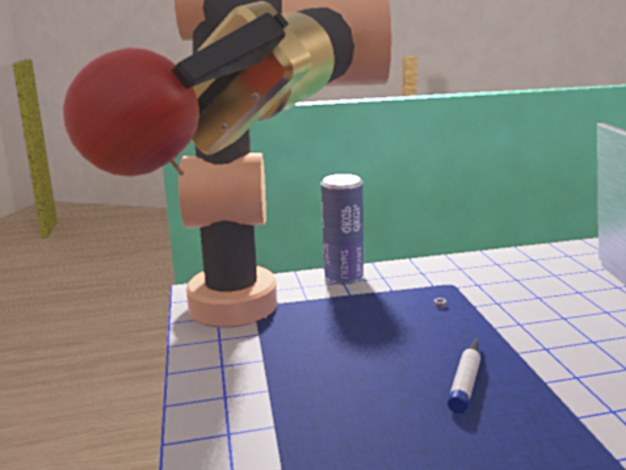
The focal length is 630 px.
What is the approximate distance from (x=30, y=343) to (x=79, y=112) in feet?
7.048

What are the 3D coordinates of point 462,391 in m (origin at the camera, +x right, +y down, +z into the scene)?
(0.130, 0.136, 0.554)

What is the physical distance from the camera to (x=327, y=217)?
31.06 inches

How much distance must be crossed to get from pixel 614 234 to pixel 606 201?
0.042 meters

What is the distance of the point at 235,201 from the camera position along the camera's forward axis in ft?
2.225

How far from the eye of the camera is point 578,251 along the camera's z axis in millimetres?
889

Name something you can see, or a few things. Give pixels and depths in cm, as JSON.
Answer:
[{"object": "marker", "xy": [465, 380], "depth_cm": 57.1}, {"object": "can", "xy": [343, 229], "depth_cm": 78.5}]

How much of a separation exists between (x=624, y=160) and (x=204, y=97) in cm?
54.1

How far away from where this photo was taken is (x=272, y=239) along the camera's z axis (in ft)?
3.678

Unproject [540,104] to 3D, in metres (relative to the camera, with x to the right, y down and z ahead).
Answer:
(0.418, -0.241, 1.132)

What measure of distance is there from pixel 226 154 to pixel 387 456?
0.353 metres

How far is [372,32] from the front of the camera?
499 millimetres

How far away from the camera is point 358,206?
0.784 meters

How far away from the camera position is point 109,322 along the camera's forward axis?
7.726 ft

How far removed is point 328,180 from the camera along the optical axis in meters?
0.788
